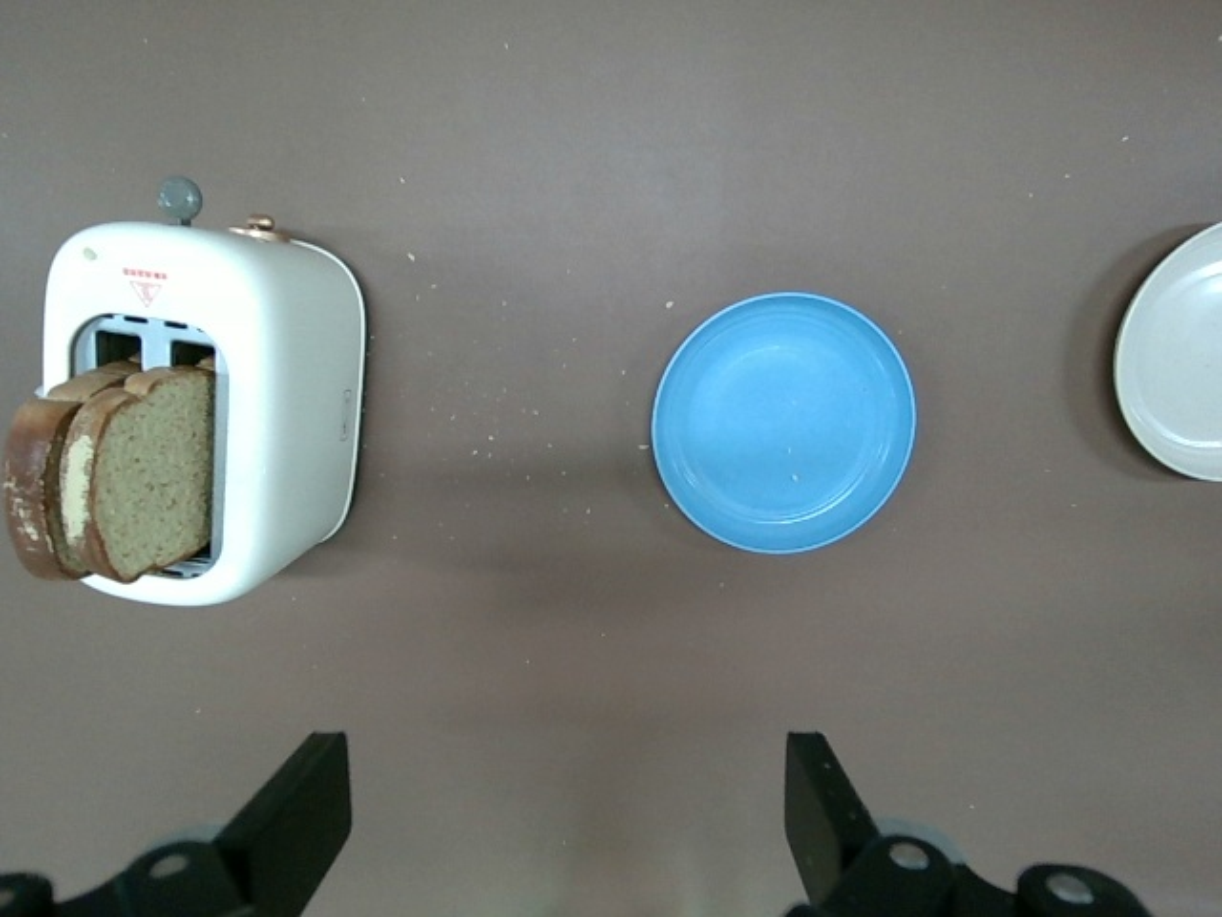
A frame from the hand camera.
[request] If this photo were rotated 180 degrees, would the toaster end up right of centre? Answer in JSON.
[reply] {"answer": "yes"}
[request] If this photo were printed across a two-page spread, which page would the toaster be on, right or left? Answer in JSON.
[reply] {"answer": "left"}
